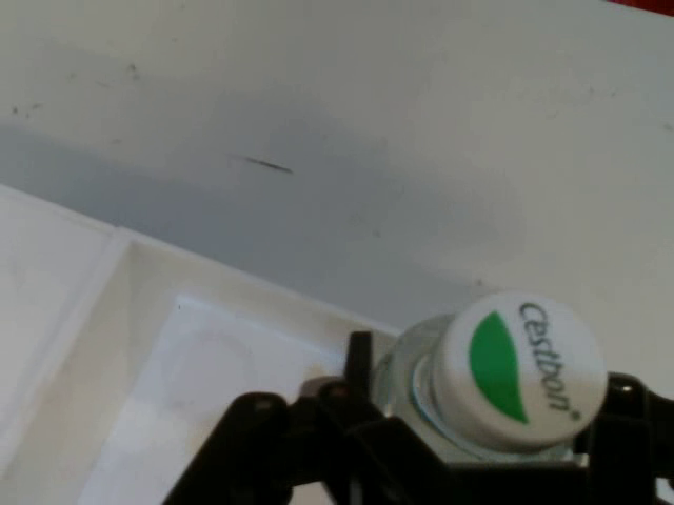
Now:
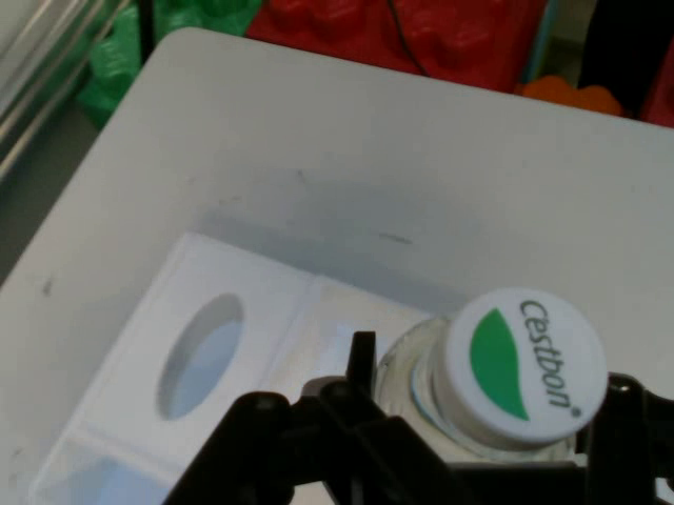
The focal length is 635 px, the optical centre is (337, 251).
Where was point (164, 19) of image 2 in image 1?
out of view
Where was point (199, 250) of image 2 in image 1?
out of view
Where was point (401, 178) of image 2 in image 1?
[274, 80]
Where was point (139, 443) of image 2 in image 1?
out of view
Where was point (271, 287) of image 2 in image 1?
[43, 249]
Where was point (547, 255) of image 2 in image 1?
[470, 189]
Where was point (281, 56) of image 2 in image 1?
out of view
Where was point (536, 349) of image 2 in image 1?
moved
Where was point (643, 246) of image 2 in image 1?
[598, 176]
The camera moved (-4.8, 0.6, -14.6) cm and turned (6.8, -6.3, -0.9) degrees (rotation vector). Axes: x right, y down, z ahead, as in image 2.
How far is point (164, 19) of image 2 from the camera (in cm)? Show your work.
Same point in image 1: out of view, so can't triangulate
Depth by eye: about 84.5 cm
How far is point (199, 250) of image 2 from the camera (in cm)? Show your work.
Same point in image 1: out of view, so can't triangulate
Depth by eye: about 44.4 cm
